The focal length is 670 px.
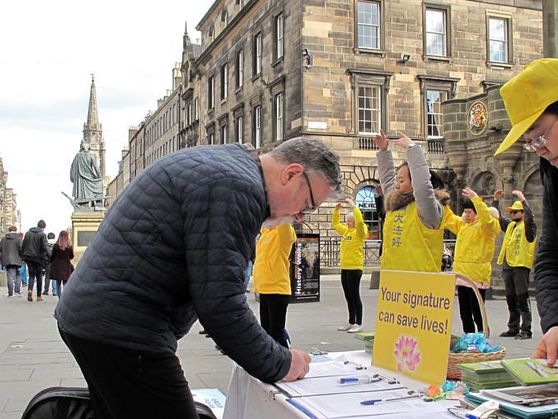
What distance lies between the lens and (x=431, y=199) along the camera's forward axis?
17.5 feet

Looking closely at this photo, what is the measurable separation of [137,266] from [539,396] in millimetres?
1298

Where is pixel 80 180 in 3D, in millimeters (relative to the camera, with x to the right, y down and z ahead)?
(-9137, -1346, 30793)

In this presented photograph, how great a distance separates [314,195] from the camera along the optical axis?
238 centimetres

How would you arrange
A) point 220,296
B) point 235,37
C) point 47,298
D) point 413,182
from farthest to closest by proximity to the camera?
1. point 235,37
2. point 47,298
3. point 413,182
4. point 220,296

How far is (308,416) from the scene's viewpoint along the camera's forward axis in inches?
81.2

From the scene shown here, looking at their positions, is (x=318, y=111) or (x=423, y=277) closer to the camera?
(x=423, y=277)

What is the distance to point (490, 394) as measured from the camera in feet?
6.99

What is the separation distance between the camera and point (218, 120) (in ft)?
142

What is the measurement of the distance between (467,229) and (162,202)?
7400 mm

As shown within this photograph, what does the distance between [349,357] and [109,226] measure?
1.47 m

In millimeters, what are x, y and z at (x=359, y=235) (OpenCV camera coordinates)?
(1237, 406, 10318)

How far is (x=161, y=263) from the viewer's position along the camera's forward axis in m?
2.09

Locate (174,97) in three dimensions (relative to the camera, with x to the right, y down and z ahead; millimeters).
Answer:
(-10171, -10855, 65480)

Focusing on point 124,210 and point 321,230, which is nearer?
point 124,210

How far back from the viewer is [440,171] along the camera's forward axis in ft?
103

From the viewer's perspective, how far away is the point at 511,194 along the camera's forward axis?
1909 centimetres

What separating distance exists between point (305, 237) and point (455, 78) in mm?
18930

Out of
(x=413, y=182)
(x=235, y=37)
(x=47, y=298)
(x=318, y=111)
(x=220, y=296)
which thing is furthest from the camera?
(x=235, y=37)

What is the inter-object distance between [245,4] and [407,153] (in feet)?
117

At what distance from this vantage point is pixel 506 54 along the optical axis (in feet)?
109

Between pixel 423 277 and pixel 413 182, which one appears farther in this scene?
pixel 413 182

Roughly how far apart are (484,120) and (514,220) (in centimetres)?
848
